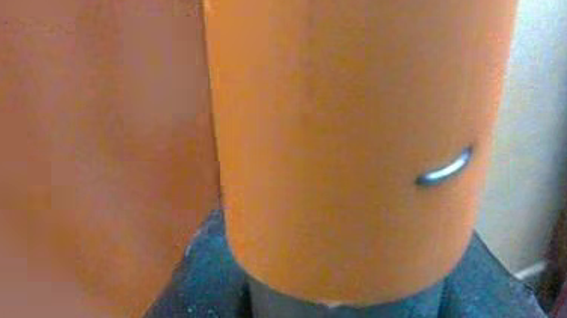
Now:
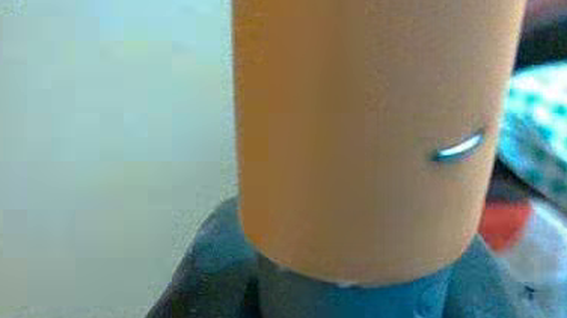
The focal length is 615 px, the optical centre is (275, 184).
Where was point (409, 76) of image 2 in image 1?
moved
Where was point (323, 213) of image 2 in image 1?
moved
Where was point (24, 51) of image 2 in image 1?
hidden
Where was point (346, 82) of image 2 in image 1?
moved
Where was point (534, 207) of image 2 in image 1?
out of view
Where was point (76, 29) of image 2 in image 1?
out of view
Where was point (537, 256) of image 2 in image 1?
out of view
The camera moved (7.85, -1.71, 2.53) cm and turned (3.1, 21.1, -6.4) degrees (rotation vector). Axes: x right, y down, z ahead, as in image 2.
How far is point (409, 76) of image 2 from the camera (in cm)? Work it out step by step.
In image 1: it moved, so can't triangulate
Estimated depth ≈ 5.3 cm
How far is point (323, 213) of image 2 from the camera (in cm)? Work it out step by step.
In image 1: it moved, so can't triangulate
Estimated depth ≈ 5.5 cm
